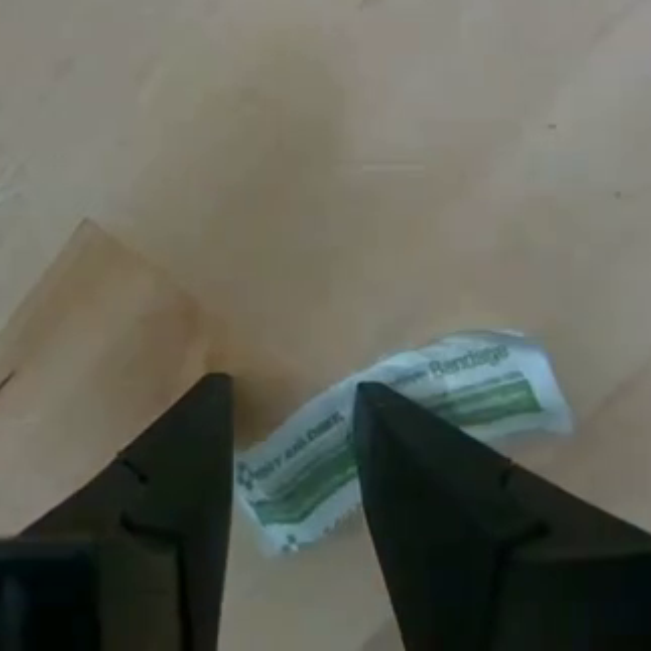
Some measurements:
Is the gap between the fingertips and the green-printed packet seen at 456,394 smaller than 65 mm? Yes.
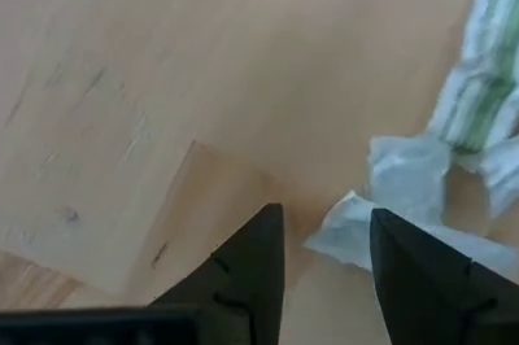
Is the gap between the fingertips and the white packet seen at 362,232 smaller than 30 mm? Yes.
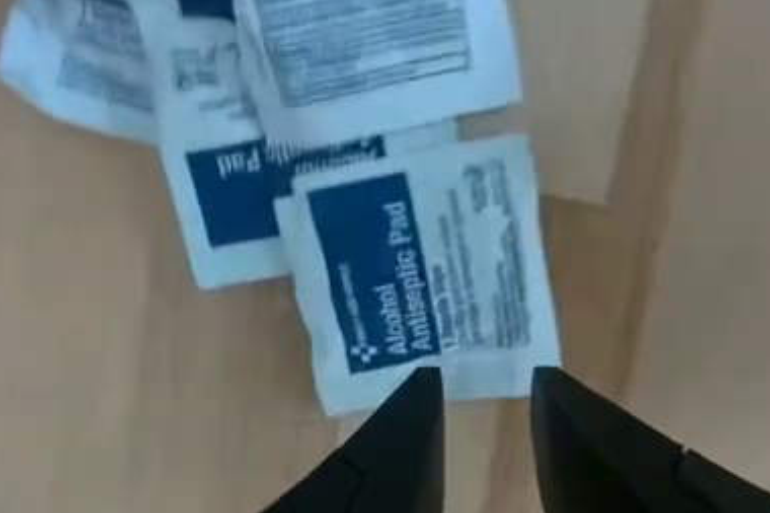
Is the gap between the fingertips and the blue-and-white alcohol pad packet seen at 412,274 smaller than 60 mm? Yes.
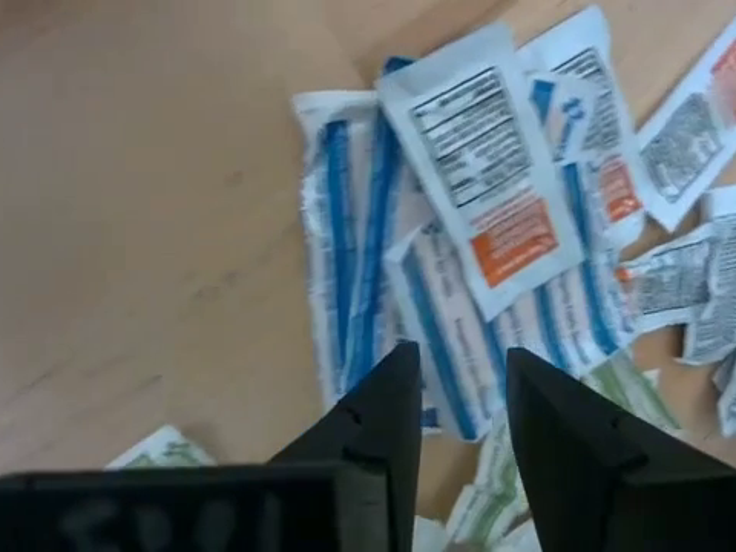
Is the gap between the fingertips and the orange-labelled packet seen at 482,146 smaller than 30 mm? No.
